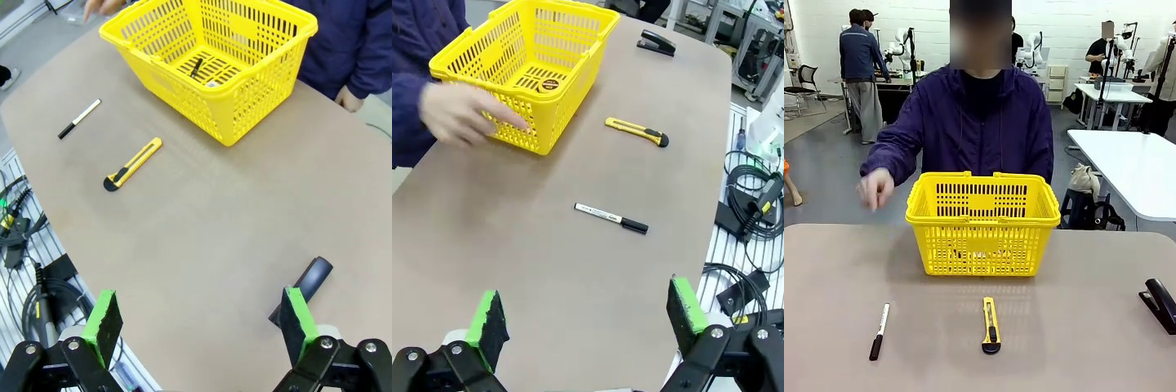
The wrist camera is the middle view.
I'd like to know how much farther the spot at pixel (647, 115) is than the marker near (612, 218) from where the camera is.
about 15.3 cm
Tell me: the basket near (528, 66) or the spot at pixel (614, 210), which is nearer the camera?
the spot at pixel (614, 210)
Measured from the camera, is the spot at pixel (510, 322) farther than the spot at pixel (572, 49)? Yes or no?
no
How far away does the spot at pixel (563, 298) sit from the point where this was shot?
about 46.1 cm
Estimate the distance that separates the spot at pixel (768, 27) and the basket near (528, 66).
about 198.1 cm
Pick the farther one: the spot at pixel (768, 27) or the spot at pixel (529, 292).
the spot at pixel (768, 27)
